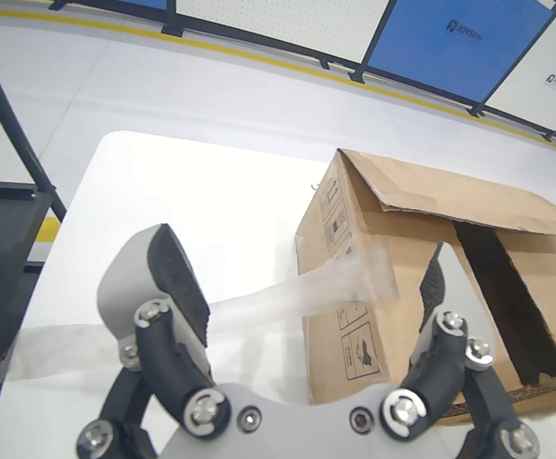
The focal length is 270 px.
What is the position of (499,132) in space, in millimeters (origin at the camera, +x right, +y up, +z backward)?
(2242, 991, -2435)

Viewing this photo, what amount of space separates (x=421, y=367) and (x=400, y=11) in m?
2.583

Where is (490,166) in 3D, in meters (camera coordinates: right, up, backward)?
(1.739, 0.519, -1.989)

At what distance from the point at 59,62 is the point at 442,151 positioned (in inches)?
97.51

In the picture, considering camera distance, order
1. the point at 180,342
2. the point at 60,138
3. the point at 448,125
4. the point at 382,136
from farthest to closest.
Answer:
the point at 448,125
the point at 382,136
the point at 60,138
the point at 180,342

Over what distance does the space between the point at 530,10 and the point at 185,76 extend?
2718mm

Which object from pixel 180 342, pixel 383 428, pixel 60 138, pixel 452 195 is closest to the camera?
pixel 383 428

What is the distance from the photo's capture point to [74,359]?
0.840ft

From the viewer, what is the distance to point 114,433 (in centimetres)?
6.8

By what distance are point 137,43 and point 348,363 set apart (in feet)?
7.178

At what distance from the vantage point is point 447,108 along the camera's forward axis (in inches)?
94.17

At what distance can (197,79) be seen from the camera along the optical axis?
1.637m

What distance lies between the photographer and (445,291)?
0.292 feet

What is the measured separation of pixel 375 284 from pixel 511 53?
3.190 metres

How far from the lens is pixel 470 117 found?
242.7 centimetres

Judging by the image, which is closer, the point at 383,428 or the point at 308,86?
the point at 383,428

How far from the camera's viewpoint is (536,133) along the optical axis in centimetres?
277.1

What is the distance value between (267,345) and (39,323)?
22.7cm

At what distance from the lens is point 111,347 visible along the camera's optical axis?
269mm

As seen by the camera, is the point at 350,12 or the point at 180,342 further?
the point at 350,12

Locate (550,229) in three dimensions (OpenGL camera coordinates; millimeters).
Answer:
(254, 0, -215)

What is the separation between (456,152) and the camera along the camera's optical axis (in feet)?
6.429

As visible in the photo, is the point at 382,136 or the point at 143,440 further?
the point at 382,136
